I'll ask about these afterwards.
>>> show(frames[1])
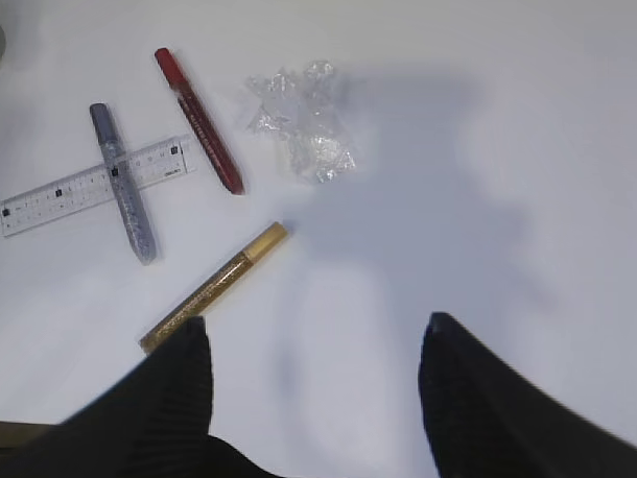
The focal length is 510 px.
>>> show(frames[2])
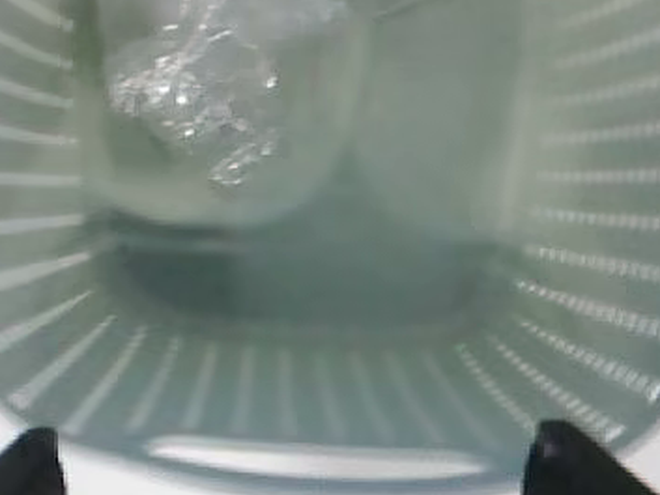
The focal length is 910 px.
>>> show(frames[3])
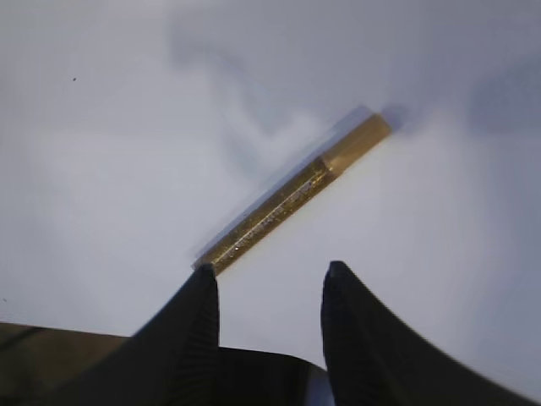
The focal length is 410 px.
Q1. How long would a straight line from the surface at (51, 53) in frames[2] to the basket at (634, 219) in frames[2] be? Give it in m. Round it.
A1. 0.16 m

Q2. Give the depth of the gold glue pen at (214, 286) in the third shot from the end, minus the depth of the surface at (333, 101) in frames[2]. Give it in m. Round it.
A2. 0.10 m

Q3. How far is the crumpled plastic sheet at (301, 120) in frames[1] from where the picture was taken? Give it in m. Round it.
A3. 0.38 m

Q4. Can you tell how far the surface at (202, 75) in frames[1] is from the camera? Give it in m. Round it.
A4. 0.39 m

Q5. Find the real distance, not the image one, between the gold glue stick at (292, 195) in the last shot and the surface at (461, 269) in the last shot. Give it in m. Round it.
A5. 0.09 m

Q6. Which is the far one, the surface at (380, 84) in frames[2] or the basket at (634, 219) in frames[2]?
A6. The surface at (380, 84) in frames[2]

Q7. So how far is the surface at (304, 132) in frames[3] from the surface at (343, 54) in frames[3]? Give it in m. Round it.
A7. 0.04 m

